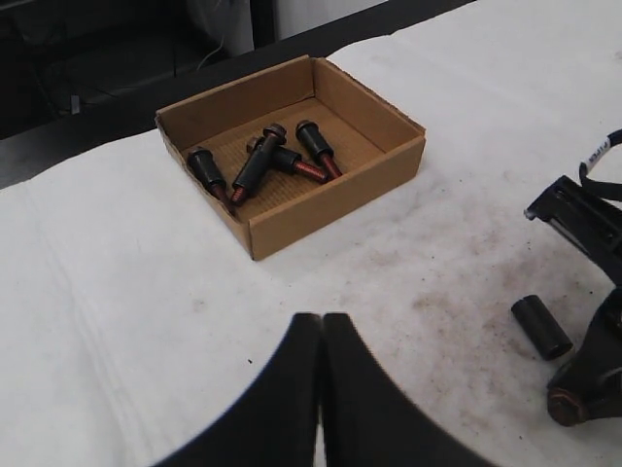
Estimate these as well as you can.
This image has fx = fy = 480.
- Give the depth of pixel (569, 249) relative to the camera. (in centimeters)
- Approximately 32.7 centimeters.
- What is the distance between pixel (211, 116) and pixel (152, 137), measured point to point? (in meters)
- My estimate is 0.059 meters.
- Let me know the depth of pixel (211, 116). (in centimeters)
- It's 41.2 centimeters away.
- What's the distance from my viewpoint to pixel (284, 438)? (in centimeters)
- I'd say 6.7 centimeters.
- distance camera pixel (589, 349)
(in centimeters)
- Close to 22.3 centimeters.
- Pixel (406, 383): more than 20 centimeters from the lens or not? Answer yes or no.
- yes
